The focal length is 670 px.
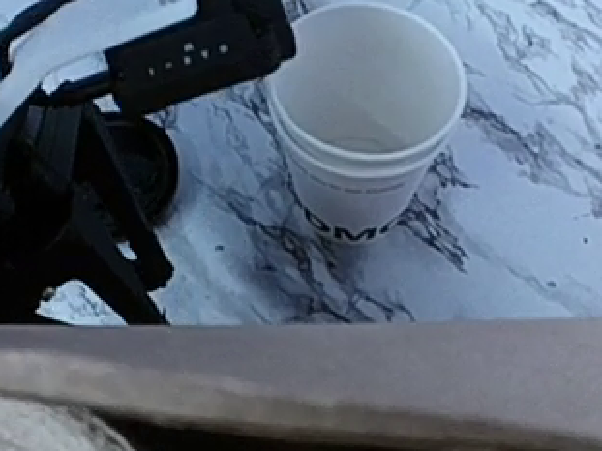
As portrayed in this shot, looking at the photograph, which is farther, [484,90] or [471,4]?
[471,4]

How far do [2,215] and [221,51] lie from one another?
0.238ft

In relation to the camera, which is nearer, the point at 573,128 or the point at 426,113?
the point at 426,113

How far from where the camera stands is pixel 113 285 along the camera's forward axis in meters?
0.196

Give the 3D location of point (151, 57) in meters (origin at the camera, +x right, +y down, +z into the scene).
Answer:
(-0.041, -0.046, 0.176)

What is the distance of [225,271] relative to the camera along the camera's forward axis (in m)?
0.387

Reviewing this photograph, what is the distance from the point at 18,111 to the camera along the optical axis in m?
0.178

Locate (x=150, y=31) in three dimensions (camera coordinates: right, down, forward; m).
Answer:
(-0.041, -0.052, 0.172)

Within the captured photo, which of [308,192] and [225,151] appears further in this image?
[225,151]

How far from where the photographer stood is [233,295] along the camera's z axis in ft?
1.249

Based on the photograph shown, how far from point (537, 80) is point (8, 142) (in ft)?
1.235

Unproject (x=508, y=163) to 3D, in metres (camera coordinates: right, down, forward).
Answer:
(0.133, -0.041, 0.417)

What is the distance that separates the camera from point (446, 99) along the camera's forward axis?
0.304 metres

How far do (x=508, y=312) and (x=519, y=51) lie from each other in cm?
20.0

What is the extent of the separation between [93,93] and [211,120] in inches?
9.68

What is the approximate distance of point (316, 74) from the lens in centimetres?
33.0

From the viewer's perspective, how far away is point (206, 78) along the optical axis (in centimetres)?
18.1

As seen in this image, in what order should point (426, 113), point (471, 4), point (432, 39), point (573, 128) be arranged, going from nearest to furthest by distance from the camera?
point (432, 39)
point (426, 113)
point (573, 128)
point (471, 4)

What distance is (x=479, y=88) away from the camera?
44.2cm

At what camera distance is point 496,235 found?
0.396 meters

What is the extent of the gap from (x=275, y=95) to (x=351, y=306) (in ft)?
0.452

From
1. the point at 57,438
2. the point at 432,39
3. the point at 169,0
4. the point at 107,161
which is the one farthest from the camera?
the point at 432,39

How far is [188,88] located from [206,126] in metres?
0.249
